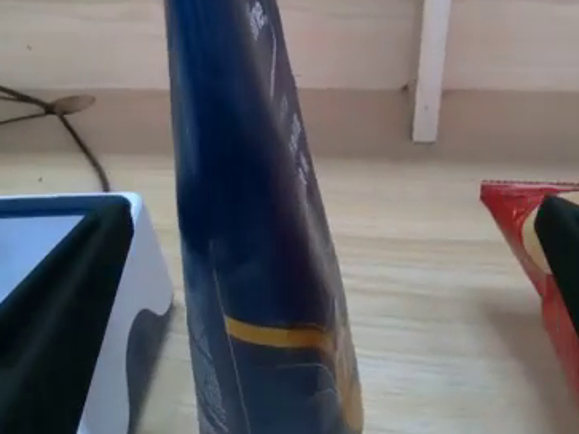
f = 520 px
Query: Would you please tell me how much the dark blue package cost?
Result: I'm sorry, but the price of the package can't be told from this photo.
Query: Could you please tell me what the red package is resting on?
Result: A light wooden surface.
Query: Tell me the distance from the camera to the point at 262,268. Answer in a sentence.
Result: The estimated depth of the point at 262,268 from the camera is 103 millimeters.
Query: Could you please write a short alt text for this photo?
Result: A gripper's view of packages and a white-edged object on a pale wooden surface.
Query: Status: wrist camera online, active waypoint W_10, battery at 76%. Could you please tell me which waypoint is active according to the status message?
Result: The active waypoint is W_10.
